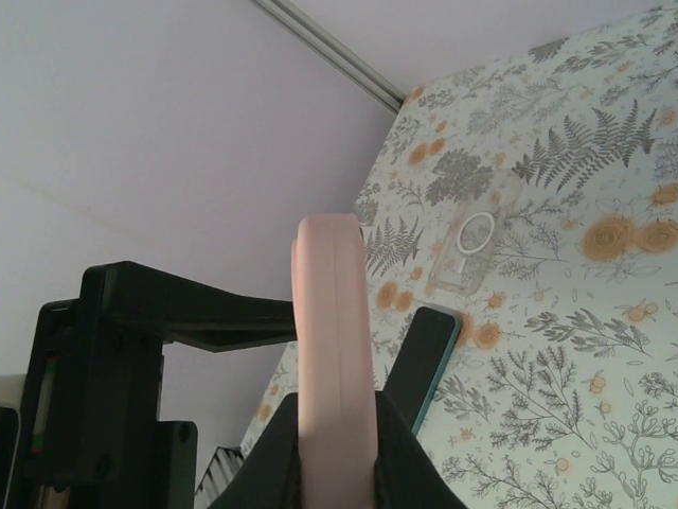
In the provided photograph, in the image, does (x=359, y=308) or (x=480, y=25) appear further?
(x=480, y=25)

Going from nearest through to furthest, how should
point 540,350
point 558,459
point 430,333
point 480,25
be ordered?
point 558,459, point 540,350, point 430,333, point 480,25

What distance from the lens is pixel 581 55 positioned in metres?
0.527

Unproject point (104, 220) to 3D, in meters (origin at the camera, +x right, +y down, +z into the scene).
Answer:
(-0.356, -0.052, 0.684)

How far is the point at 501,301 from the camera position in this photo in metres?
0.466

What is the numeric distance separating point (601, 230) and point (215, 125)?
1.912 ft

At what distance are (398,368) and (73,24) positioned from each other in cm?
64.6

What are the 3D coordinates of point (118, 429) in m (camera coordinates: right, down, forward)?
(-0.073, 0.058, 0.147)

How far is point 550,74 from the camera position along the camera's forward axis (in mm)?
556

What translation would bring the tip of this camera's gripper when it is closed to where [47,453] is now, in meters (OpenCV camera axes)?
(-0.088, 0.025, 0.039)

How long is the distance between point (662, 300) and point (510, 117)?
0.317m

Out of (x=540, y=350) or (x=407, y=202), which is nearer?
(x=540, y=350)

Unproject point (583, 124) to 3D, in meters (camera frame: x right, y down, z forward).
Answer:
(0.257, -0.137, 0.480)

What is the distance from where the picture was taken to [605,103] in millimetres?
469

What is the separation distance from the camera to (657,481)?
29.9cm

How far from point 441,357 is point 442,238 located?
16.6cm

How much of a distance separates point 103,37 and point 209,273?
0.384 metres

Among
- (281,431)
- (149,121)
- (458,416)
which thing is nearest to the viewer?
(281,431)

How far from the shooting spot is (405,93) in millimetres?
877

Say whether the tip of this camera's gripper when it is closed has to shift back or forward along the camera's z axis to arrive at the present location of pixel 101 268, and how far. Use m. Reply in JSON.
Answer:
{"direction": "forward", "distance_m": 0.058}

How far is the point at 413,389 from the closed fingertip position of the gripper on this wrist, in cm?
42.6

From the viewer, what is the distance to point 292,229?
2.725 feet

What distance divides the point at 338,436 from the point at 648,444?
339mm

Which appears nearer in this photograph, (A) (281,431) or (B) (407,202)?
(A) (281,431)

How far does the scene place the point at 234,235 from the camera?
78.1 centimetres

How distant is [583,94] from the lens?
1.636ft

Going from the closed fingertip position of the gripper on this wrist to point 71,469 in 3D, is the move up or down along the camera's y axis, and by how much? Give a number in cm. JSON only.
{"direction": "down", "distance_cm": 2.8}
